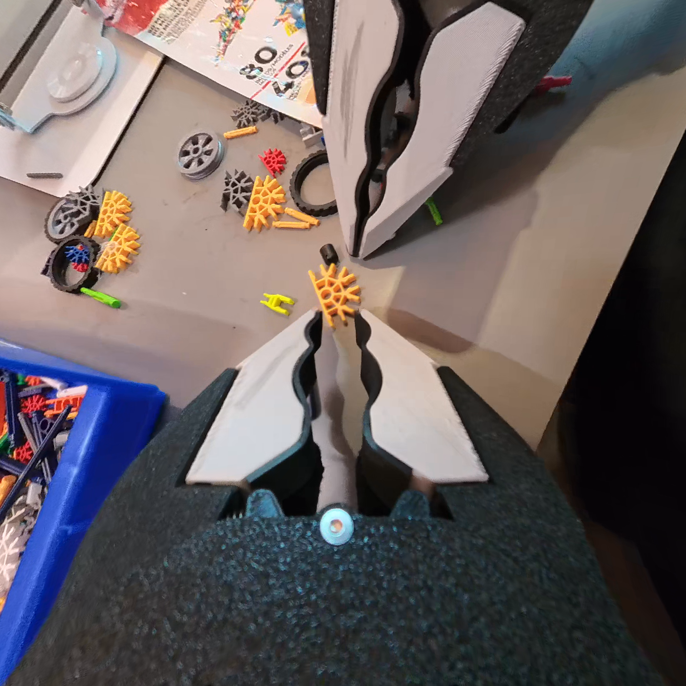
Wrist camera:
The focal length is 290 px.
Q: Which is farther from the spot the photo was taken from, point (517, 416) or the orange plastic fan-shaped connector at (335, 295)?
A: It's the orange plastic fan-shaped connector at (335, 295).
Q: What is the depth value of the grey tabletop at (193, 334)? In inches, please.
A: Approximately 7.4 inches.
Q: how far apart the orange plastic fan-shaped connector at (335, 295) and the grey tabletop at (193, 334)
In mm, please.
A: About 99 millimetres.
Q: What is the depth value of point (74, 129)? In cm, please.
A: I'd estimate 25.8 centimetres.
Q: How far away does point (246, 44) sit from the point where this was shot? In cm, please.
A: I'd estimate 22.4 centimetres.
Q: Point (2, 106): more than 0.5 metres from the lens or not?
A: No.
